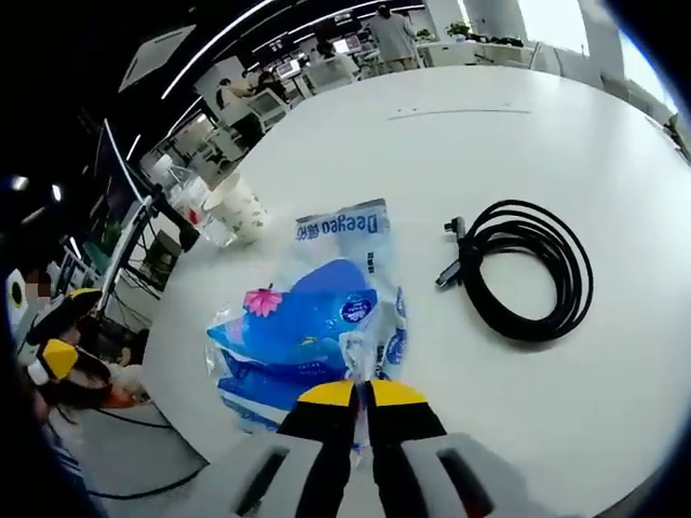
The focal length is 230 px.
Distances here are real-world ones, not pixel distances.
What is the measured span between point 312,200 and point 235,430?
28.7 centimetres

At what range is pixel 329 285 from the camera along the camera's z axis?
0.626ft

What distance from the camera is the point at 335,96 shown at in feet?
2.086

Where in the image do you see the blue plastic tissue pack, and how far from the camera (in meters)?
(306, 329), 0.140 meters

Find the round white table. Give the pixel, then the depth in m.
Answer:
[518, 140], 0.221 m

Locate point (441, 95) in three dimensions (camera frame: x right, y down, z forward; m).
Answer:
(0.190, -0.395, 0.373)

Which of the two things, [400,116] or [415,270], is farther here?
[400,116]

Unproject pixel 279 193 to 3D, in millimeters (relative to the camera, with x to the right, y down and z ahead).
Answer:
(-125, -125, 339)

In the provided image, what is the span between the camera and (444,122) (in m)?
0.297

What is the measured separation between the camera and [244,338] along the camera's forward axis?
144 mm

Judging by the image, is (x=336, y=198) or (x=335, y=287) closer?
(x=335, y=287)

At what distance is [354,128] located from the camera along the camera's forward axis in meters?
0.384

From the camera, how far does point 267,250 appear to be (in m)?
0.268

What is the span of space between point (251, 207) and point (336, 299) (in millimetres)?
185

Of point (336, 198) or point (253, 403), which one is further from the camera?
point (336, 198)

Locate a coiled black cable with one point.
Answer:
(526, 268)

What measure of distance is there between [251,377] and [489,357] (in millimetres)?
164

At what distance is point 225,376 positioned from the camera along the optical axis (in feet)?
0.466

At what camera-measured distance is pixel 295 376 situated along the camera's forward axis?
126 mm

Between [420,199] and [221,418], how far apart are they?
31.0cm
